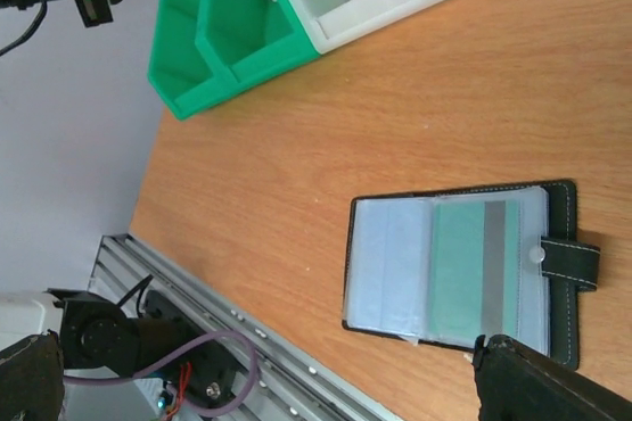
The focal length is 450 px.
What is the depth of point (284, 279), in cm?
41.1
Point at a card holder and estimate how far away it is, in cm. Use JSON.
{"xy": [567, 261], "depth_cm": 23.0}
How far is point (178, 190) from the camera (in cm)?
59.3
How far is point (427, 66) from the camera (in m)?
0.339
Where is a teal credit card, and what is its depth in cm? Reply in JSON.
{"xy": [476, 234], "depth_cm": 27.7}
